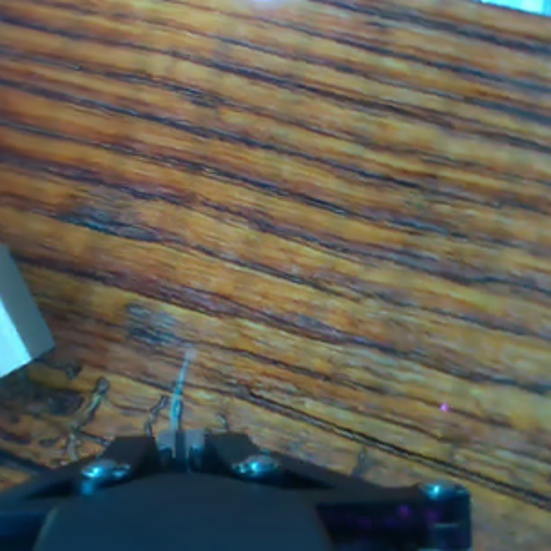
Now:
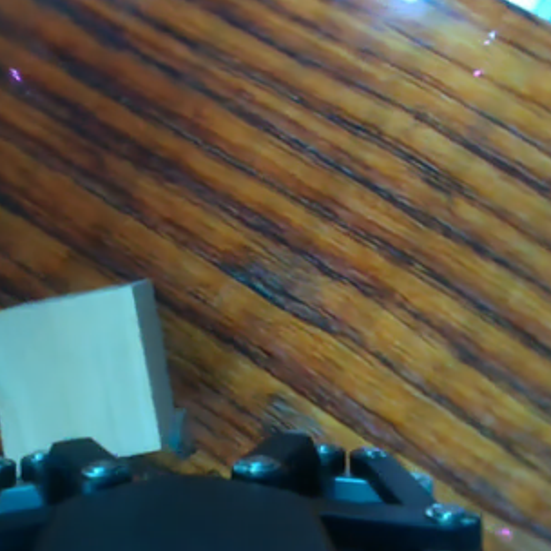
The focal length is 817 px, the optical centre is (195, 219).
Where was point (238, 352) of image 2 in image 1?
[90, 280]
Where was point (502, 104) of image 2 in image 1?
[234, 27]
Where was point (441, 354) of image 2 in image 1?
[245, 231]
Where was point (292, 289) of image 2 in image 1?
[118, 217]
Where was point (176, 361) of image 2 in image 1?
[45, 303]
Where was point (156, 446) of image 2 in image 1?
[27, 363]
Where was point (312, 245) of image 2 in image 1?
[123, 178]
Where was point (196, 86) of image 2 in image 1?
out of view
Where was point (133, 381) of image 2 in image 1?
out of view
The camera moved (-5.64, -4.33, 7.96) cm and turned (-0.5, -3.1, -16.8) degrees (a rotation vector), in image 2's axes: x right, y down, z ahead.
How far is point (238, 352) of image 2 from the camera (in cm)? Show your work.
Match in image 1: (90, 280)
Lens distortion: small
Without the rotation = (90, 280) rotated by (0.5, 3.1, 16.8) degrees = (122, 246)
Shift in x = 122 - 238 = -116 px
Pixels from centre = 122 - 195 = -73 px
Depth = (focal length · move right - pixels from centre · move ahead) / shift = (817 · (-5.64) - (-73) · 7.96) / (-116) = (-4607.88 - (-581.08)) / (-116) = -4026.8 / (-116) = 34.7 cm
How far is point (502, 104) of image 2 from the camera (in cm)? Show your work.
Match in image 1: (234, 27)
Lens distortion: small
Without the rotation = (234, 27) rotated by (0.5, 3.1, 16.8) degrees = (333, 45)
Shift in x = 333 - 502 = -169 px
Pixels from centre = 333 - 195 = 138 px
Depth = (focal length · move right - pixels from centre · move ahead) / shift = (817 · (-5.64) - 138 · 7.96) / (-169) = (-4607.88 - 1098.48) / (-169) = -5706.36 / (-169) = 33.8 cm
